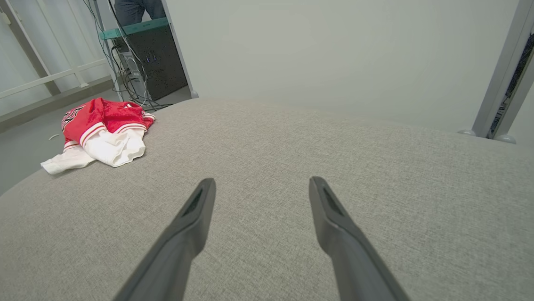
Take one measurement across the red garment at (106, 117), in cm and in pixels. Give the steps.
Real size ≈ 13.6 cm
Edge pixels: (62, 129), (142, 109)
Apparent size = sqrt((142 - 62)^2 + (129 - 109)^2) = 82 px
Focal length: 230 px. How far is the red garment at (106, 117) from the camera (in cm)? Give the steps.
Distance = focal length * real size / apparent size = 230 * 13.6 / 82 = 38.1 cm
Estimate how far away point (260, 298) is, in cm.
15.4
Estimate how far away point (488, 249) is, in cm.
15.4
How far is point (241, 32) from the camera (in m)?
0.71
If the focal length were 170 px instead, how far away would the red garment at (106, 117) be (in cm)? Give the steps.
Distance = focal length * real size / apparent size = 170 * 13.6 / 82 = 28.2 cm
